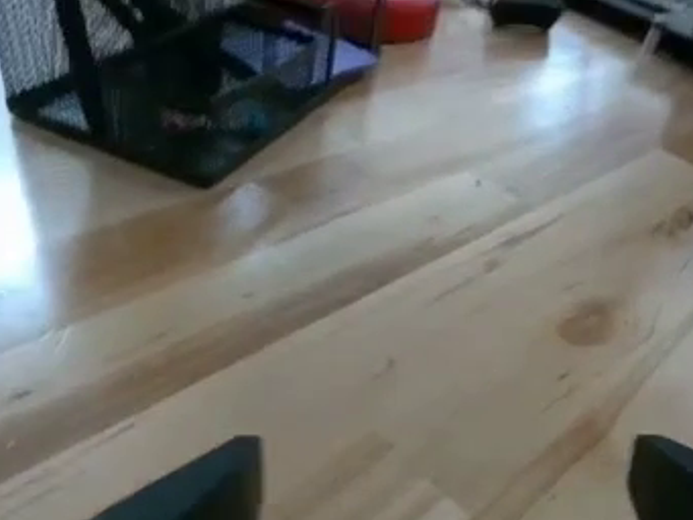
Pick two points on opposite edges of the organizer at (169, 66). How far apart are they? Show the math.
Actual span ≈ 17.3 cm
Edges: (5, 85), (344, 85)
Span in the image = 344 − 5 = 339 px
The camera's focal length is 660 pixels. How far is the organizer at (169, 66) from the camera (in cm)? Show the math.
Depth = focal length × actual span ÷ span in the image = 660 × 17.3 ÷ 339 = 33.7 cm
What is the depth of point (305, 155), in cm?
32.1
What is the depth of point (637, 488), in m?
0.107
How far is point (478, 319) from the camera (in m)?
0.253
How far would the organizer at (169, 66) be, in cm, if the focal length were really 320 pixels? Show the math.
Depth = focal length × actual span ÷ span in the image = 320 × 17.3 ÷ 339 = 16.3 cm
